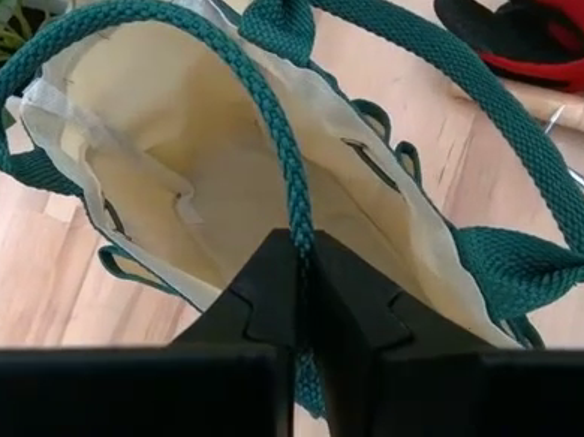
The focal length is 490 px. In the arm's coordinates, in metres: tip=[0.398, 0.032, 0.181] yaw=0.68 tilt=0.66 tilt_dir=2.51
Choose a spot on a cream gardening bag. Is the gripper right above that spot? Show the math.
Cream gardening bag: at (178, 183)
Spot straight below the gripper: (339, 292)
Error right in the image ≈ -0.038 m
Error up in the image ≈ 0.024 m
Image right, in the arm's axes = (cos(yaw), sin(yaw)) = (cos(0.68), sin(0.68)) = (0.778, 0.629)
Image up, in the arm's axes = (-sin(yaw), cos(yaw)) = (-0.629, 0.778)
Move = error right × image right + error up × image up = -0.038 × (0.778, 0.629) + 0.024 × (-0.629, 0.778) = (-0.045, -0.005) m
Target = tip + move = (0.398, 0.032) + (-0.045, -0.005) = (0.353, 0.027) m
Distance to move = √((-0.045)² + (-0.005)²) = 0.045 m
Lined up (within 0.02 m)? 0.045 ≥ 0.02, so no
